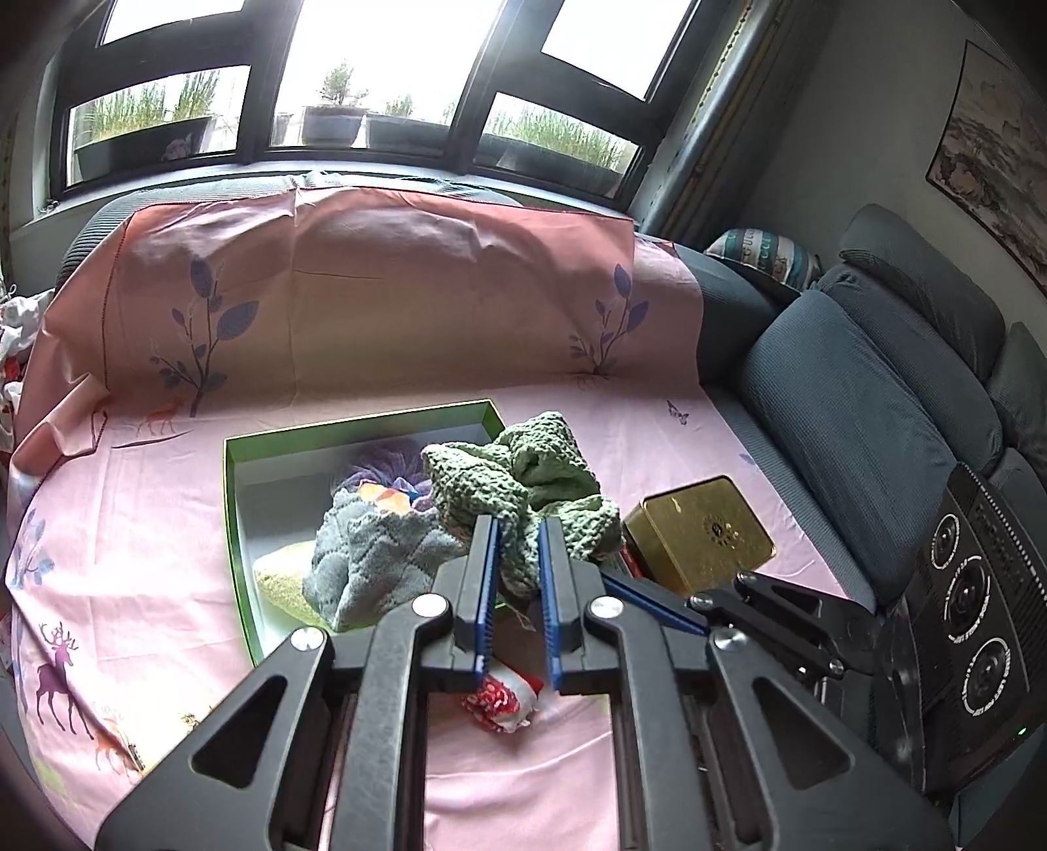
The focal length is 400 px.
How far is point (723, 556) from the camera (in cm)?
27.1
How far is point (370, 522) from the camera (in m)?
0.233
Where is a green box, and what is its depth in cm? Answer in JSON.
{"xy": [278, 476], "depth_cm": 33.5}
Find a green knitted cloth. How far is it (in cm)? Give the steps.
Pixel: (540, 491)
Endpoints: (453, 534), (587, 465)
Size in pixels = √((587 − 453)² + (534 − 465)²) = 151 px
True size ≈ 5.5 cm
Depth = focal length × true size ÷ size in pixels = 400 × 5.5 ÷ 151 = 14.6 cm
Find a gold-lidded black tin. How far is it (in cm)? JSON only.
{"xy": [699, 533], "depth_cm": 28.0}
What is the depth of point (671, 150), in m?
1.057
